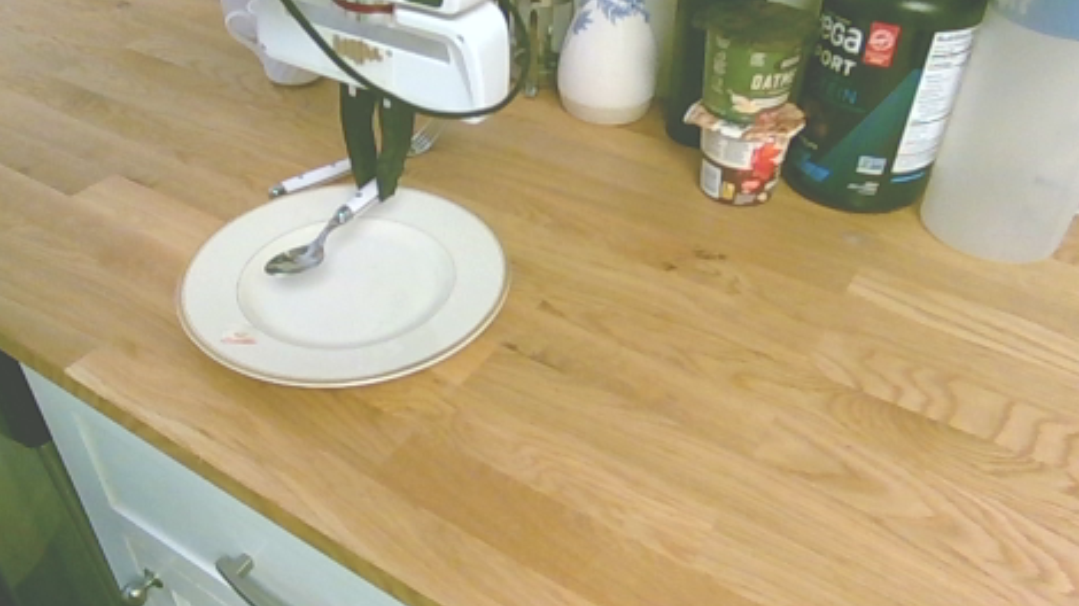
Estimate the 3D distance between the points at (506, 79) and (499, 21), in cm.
4.0
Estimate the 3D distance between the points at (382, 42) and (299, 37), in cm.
7.4
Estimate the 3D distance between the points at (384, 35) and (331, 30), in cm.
4.4
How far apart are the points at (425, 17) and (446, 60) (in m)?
0.034
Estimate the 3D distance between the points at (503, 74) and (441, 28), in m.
0.056
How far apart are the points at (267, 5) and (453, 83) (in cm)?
15.9
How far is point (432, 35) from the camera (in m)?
0.596
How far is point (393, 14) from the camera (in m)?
0.600
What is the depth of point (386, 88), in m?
0.637
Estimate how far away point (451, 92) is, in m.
0.610
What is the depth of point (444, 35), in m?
0.589
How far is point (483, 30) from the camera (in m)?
0.579
